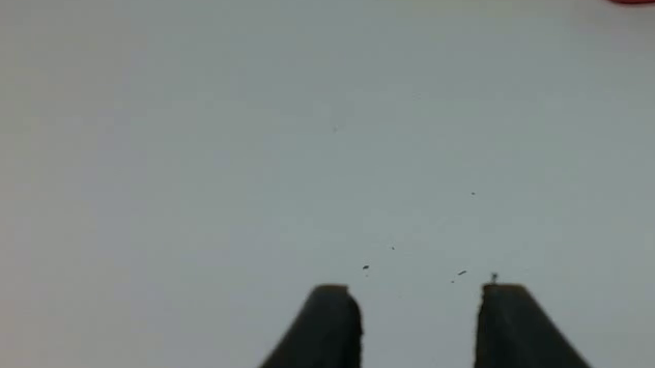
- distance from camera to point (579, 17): 45.0 cm
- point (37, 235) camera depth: 36.2 cm
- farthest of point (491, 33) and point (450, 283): point (491, 33)
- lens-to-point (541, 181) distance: 36.3 cm
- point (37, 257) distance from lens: 35.3 cm
